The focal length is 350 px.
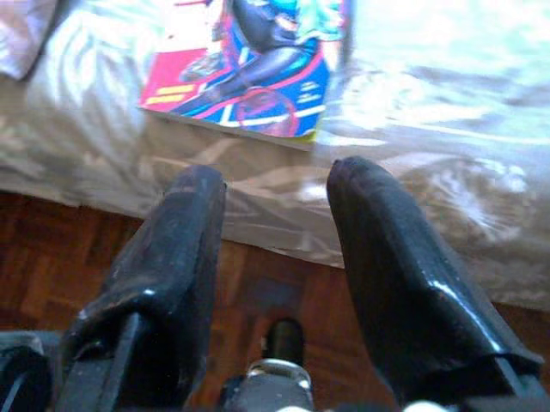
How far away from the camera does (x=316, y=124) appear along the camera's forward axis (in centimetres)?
25.5

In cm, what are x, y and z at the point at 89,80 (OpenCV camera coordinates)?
(-16.1, -10.7, 29.9)

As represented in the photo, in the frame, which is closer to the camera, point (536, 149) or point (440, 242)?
point (440, 242)

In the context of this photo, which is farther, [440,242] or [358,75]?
[358,75]

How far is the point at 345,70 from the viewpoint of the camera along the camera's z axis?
0.279m

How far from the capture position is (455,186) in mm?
272

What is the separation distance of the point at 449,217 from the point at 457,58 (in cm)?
13.0

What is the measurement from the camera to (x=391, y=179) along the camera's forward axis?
0.255ft

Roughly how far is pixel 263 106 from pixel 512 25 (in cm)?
21.8

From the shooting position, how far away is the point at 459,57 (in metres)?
0.277

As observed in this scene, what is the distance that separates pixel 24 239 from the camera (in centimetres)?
79.0

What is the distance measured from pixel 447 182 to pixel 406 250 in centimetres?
24.2

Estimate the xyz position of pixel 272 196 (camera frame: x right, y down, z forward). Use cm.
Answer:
(-0.1, -0.5, 29.5)

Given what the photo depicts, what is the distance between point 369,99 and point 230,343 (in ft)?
1.864

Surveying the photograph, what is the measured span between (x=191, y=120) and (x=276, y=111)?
0.069 m

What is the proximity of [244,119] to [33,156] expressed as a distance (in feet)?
0.768

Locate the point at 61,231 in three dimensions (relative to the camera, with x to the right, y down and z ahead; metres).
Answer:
(-0.487, 0.066, 0.783)

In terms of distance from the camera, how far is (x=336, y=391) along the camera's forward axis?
65.5 centimetres

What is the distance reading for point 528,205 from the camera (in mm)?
268

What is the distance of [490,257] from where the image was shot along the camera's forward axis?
0.978 ft

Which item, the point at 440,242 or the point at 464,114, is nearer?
the point at 440,242
